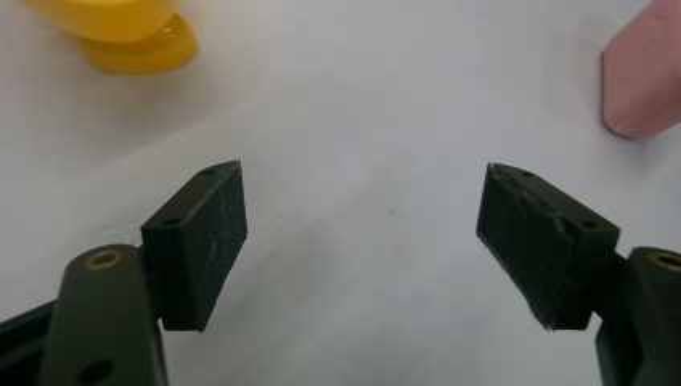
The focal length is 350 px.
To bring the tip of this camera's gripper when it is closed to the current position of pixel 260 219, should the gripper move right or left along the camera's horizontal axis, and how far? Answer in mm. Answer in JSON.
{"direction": "left", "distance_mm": 38}

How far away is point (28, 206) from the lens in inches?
5.13

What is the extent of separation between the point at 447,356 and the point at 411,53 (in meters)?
0.160

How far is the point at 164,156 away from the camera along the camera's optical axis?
14.9 cm

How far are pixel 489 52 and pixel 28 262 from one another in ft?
0.819

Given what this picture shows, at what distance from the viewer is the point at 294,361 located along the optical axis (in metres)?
0.123

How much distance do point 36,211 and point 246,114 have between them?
0.090 metres

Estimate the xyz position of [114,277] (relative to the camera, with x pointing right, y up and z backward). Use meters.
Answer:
(-0.043, -0.016, -0.066)

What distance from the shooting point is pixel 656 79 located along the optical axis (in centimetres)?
17.2

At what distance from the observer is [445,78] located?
19.9 centimetres

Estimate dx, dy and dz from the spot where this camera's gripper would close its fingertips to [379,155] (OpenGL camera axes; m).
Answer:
(0.014, 0.014, -0.060)

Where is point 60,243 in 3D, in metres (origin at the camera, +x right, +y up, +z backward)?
(-0.103, -0.018, -0.127)

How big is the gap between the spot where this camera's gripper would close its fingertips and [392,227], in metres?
0.052

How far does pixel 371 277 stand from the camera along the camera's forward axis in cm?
14.1

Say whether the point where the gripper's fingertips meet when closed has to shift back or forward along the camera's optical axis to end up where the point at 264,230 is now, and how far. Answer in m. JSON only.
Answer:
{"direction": "forward", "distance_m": 0.034}

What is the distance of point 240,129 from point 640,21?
23.6 centimetres

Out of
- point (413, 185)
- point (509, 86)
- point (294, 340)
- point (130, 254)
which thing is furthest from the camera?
point (509, 86)

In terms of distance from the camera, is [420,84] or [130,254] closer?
[130,254]

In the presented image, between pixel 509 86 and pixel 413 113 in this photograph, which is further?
pixel 509 86

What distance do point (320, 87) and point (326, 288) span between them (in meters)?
0.102

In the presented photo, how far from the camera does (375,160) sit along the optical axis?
166 millimetres

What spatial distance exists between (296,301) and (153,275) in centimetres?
6.8

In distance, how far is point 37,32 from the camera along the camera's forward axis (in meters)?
0.164

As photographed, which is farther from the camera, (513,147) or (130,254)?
(513,147)

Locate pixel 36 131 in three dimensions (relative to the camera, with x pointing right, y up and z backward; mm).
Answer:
(-126, 26, -144)

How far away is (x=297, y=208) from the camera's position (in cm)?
14.9

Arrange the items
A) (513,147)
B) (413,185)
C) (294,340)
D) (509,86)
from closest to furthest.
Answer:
(294,340)
(413,185)
(513,147)
(509,86)
